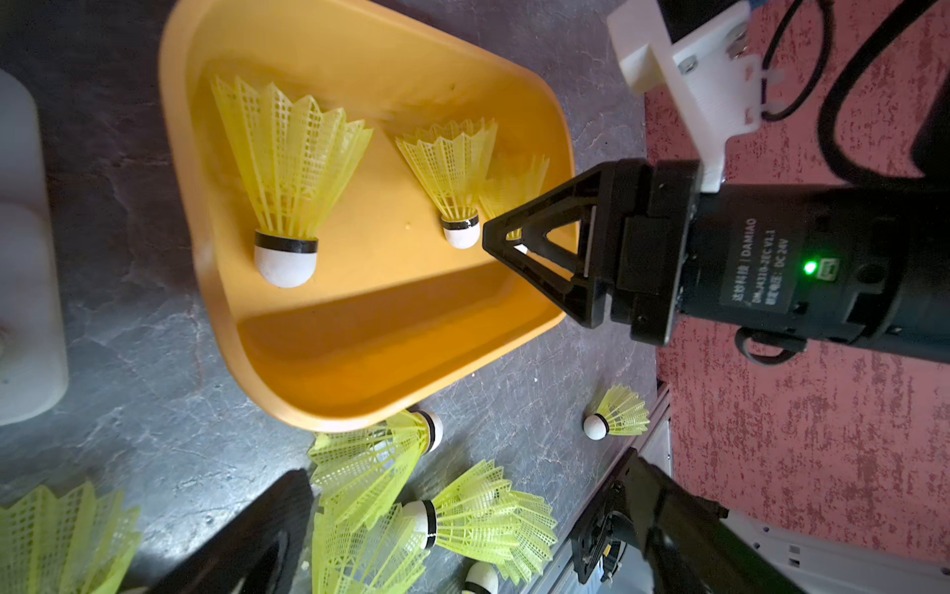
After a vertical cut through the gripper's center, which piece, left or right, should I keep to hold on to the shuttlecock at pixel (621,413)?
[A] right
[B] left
A
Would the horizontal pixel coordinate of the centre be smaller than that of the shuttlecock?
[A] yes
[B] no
A
